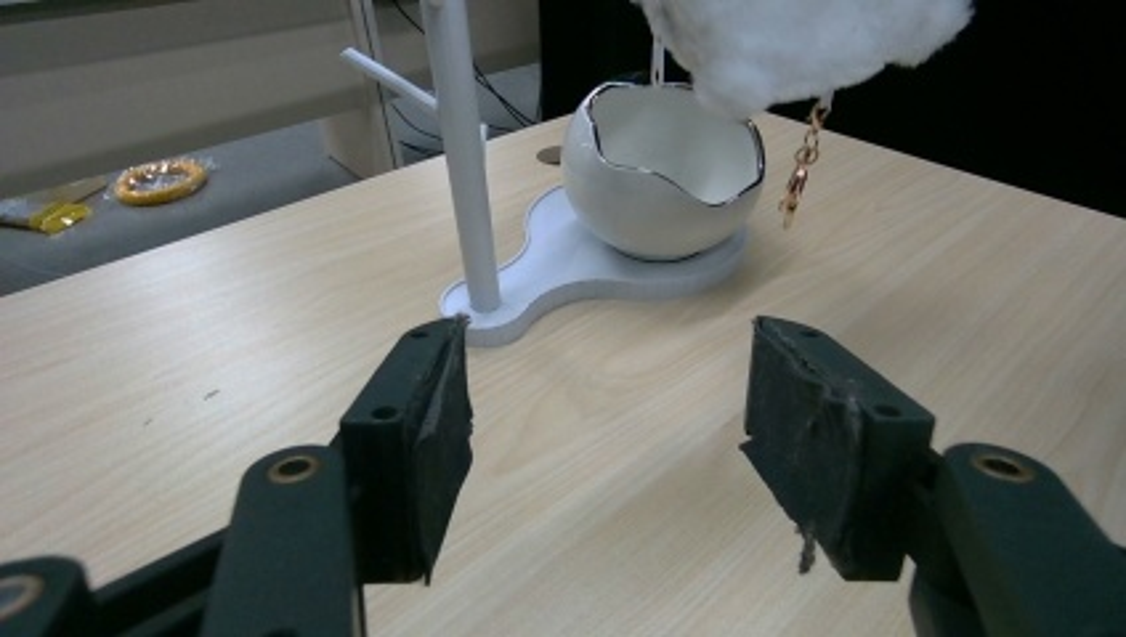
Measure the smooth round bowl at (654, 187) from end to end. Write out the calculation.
Actual size ≈ 12.9 cm
Opposite edges: (564, 171), (763, 171)
Size in the image = 763 − 564 = 199 px
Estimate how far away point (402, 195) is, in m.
0.52
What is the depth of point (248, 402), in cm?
32.0
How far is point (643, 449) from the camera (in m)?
0.29
